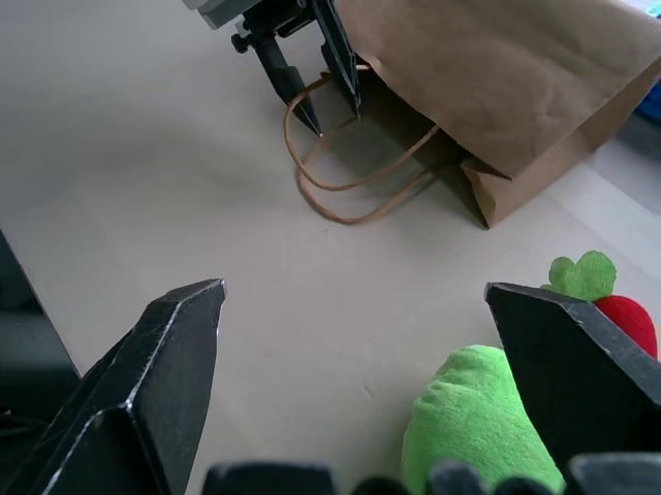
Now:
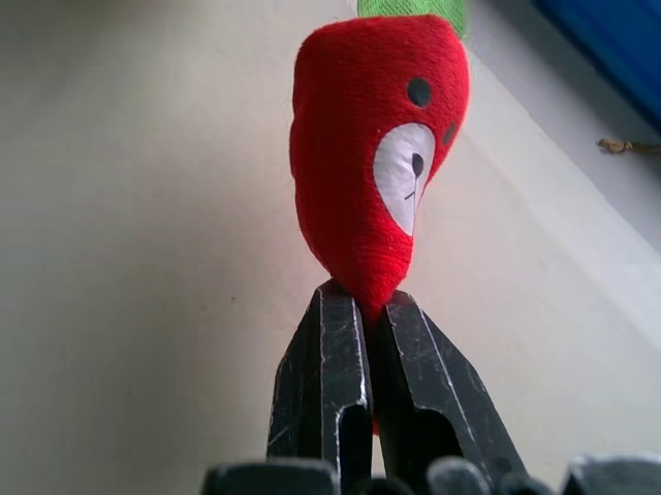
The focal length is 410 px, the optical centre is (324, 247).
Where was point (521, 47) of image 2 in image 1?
out of view
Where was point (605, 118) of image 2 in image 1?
out of view
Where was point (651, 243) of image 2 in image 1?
out of view
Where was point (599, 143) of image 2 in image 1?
out of view
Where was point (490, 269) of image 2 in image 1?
out of view
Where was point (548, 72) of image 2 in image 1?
out of view
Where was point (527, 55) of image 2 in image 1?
out of view
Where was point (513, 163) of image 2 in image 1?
out of view
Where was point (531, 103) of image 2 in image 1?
out of view
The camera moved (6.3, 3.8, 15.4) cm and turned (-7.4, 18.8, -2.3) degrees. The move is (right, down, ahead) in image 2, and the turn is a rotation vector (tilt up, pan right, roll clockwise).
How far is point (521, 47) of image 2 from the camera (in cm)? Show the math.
Match in image 1: out of view, so can't triangulate
Depth by eye ~ 22.9 cm
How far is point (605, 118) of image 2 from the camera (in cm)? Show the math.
Match in image 1: out of view, so can't triangulate
Depth by eye ~ 23.7 cm
